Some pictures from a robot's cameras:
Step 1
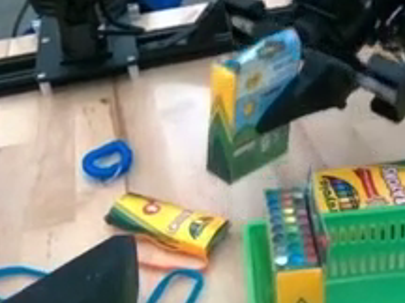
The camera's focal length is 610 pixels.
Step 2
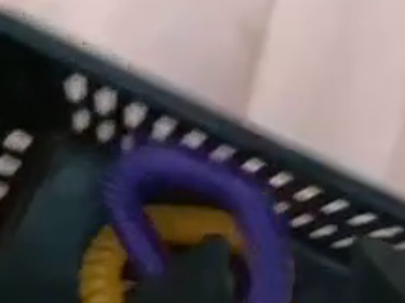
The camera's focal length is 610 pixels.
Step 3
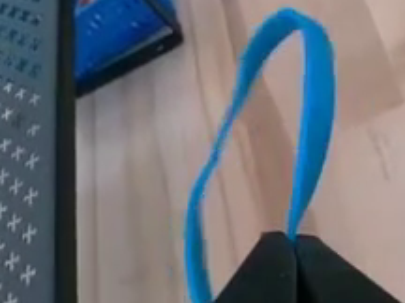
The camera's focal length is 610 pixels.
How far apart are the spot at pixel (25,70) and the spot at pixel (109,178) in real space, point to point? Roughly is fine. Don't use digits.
Fifteen centimetres
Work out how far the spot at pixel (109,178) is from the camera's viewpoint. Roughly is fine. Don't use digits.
Forty-two centimetres
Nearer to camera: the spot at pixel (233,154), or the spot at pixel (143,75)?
The spot at pixel (233,154)
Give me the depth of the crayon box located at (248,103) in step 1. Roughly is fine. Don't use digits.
Forty-five centimetres
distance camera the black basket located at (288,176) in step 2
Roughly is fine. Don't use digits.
Thirteen centimetres
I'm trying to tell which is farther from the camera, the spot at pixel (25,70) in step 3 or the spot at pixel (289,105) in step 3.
The spot at pixel (289,105) in step 3
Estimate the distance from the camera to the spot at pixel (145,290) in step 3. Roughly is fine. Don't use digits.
Thirty-six centimetres
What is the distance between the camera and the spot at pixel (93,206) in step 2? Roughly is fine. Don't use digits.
Seventeen centimetres
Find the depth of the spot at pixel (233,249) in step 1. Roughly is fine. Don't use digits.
Forty-eight centimetres
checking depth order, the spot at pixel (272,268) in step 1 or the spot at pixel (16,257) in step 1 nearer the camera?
The spot at pixel (272,268) in step 1
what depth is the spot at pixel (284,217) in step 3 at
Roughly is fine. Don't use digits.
Thirty-three centimetres
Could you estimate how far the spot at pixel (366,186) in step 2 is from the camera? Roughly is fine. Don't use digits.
Twelve centimetres
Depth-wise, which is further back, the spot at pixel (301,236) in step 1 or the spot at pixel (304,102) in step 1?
The spot at pixel (304,102) in step 1
